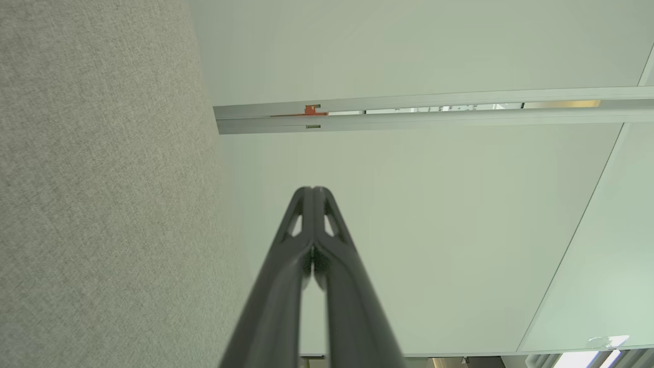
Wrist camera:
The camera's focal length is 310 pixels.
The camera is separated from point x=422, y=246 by 785 millimeters.
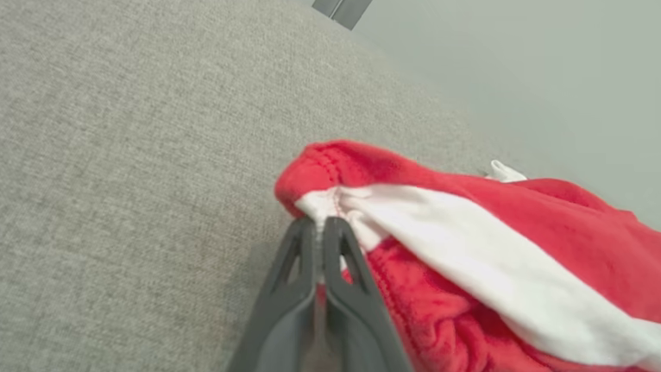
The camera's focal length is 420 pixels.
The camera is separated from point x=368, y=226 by 109 millimeters.
